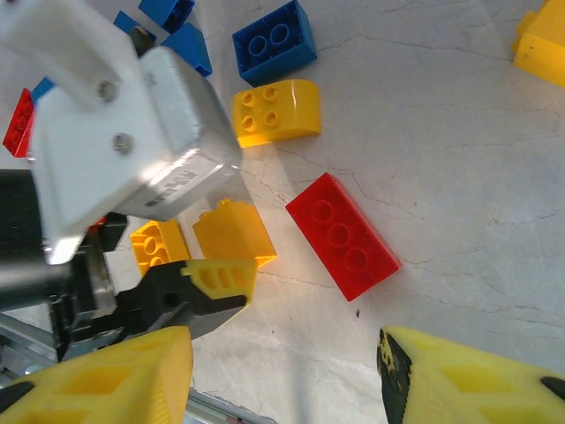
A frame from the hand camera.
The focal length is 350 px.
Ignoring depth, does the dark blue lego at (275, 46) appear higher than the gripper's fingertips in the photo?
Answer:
Yep
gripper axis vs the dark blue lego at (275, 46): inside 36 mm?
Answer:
Nope
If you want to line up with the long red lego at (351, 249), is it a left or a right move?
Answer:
Right
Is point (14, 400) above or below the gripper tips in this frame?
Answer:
Below
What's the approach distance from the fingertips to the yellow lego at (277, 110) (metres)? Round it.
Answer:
Roughly 0.15 m
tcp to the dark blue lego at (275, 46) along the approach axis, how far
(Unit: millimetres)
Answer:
Roughly 171 mm
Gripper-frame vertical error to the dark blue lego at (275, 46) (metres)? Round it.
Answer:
Up: 0.07 m
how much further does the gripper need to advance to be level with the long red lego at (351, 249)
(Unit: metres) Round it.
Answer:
Roughly 0.09 m
